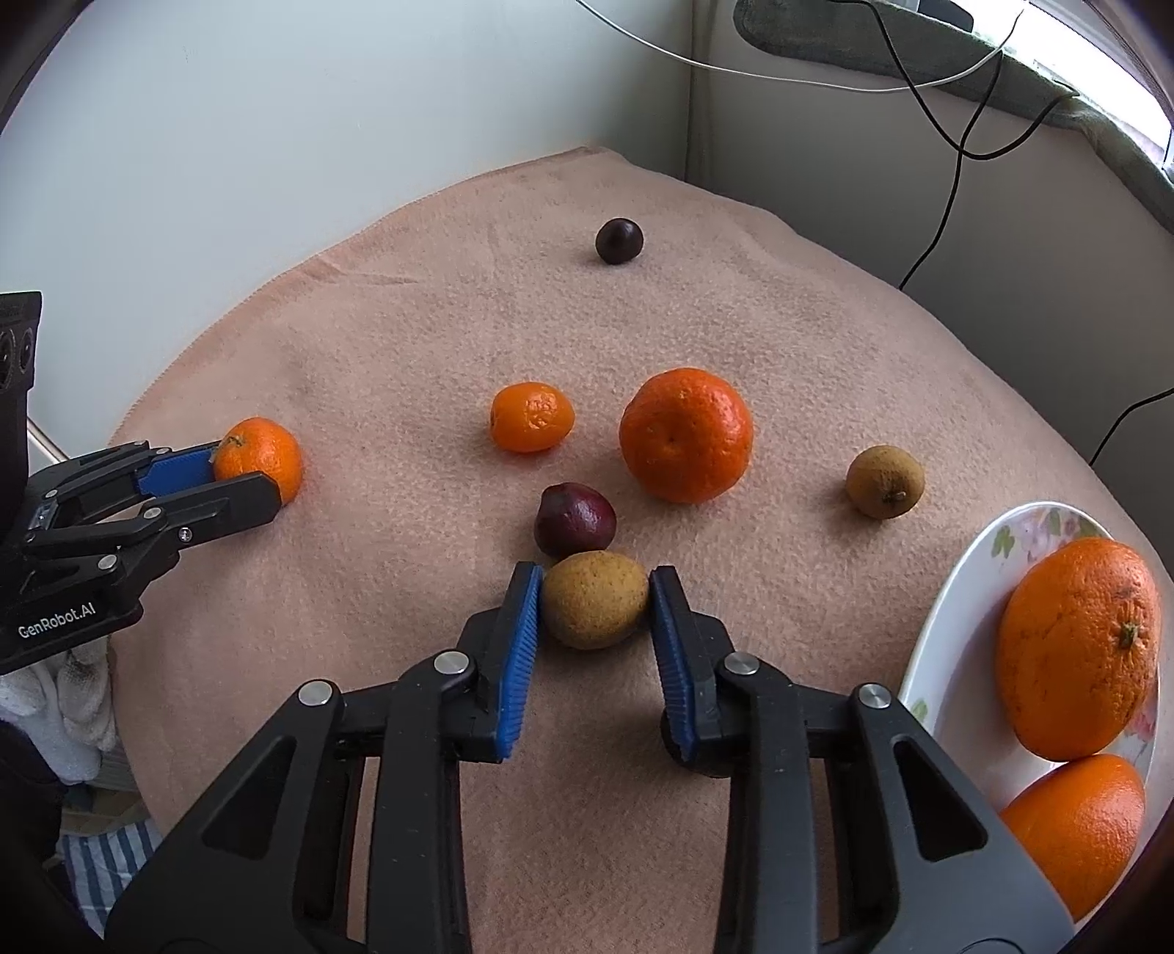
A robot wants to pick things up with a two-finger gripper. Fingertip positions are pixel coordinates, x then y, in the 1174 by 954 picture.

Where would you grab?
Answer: [[587, 432], [774, 478]]

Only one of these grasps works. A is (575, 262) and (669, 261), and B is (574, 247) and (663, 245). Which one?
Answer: B

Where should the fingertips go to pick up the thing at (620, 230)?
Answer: [[561, 246], [677, 247]]

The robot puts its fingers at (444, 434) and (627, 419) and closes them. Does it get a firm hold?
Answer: No

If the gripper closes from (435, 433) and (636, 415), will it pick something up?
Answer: No

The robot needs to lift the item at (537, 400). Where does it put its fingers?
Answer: [[522, 481], [546, 377]]

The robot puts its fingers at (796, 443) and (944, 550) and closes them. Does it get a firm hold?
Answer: Yes

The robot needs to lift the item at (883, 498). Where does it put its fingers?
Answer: [[800, 429], [946, 554]]

